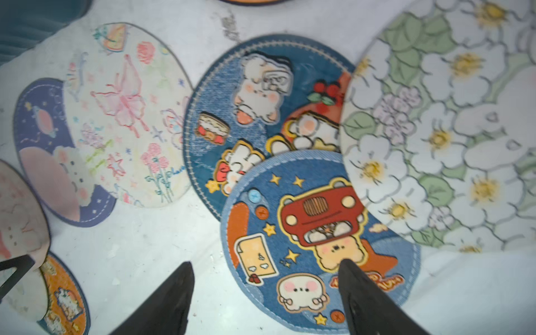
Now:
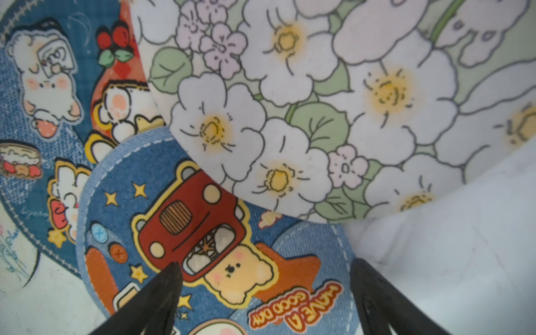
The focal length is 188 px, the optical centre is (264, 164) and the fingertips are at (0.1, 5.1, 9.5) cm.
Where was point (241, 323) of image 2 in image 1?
[324, 281]
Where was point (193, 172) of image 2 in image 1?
[343, 185]
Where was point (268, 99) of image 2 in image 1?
[412, 165]
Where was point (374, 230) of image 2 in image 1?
[437, 256]
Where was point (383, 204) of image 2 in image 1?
[451, 244]
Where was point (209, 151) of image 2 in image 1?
[363, 179]
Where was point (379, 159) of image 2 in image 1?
[461, 220]
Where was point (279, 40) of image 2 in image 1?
[434, 137]
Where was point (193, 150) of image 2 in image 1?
[353, 175]
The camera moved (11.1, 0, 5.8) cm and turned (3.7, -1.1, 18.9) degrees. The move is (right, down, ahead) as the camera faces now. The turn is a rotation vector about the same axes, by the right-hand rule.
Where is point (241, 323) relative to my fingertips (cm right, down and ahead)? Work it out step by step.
Same point in image 1: (324, 281)
Lens distortion: small
Corrected for the turn = (324, 281) rotated by (-3.7, 1.1, -18.9) degrees = (369, 271)
Shift in x = 369 - 241 = 128 px
Pixels from centre = 369 - 264 = 105 px
Depth = (focal length · move right - pixels from centre · move ahead) / shift = (188 · 11.1 - 105 · 5.8) / 128 = (2086.8 - 609) / 128 = 1477.8 / 128 = 11.5 cm
Right of the camera ≈ -1.4 cm
Down from the camera ≈ 9.1 cm
Offset = (right, down, depth) - fingertips = (-1.4, 9.1, 11.5) - (0.1, 5.1, 9.5) = (-1.5, 4.0, 2.0) cm
Would the fingertips close on that exact spot? no
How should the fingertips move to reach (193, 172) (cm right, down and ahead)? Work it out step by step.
Same point in image 1: (343, 185)
Lens distortion: small
Corrected for the turn = (343, 185) rotated by (-3.7, 1.1, -18.9) degrees = (352, 170)
Shift in x = 352 - 193 = 159 px
Pixels from centre = 352 - 264 = 88 px
Depth = (focal length · move right - pixels from centre · move ahead) / shift = (188 · 11.1 - 88 · 5.8) / 159 = (2086.8 - 510.4) / 159 = 1576.4 / 159 = 9.9 cm
Right of the camera = (x - centre x) · depth / focal length = (193 - 264) · 9.9 / 188 = -3.7 cm
Down from the camera = (y - centre y) · depth / focal length = (172 - 164) · 9.9 / 188 = 0.4 cm
Offset = (right, down, depth) - fingertips = (-3.7, 0.4, 9.9) - (0.1, 5.1, 9.5) = (-3.8, -4.7, 0.4) cm
Would the fingertips close on that exact spot? no
